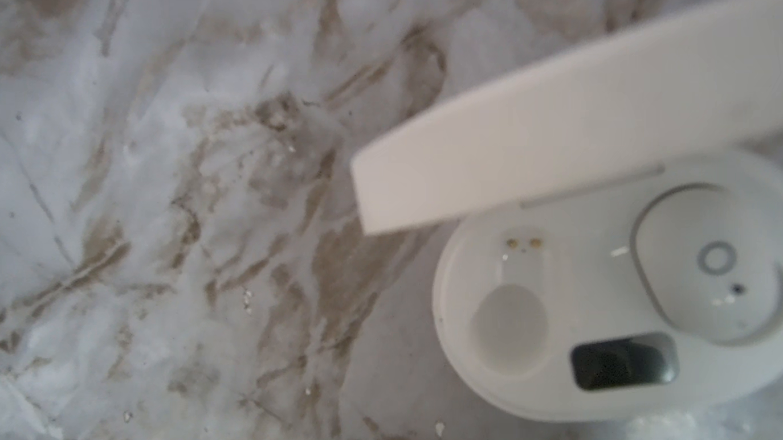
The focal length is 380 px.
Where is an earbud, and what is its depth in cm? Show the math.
Location: (704, 256)
Opposite edges: (678, 189), (738, 340)
Size in the image = √((738 - 678)² + (340 - 189)²) = 162 px
Physical size ≈ 2.2 cm
Depth = focal length · physical size / size in the image = 380 · 2.2 / 162 = 5.2 cm
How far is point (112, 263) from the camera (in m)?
0.113
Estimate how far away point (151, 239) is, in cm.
10.7
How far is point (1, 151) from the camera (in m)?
0.115
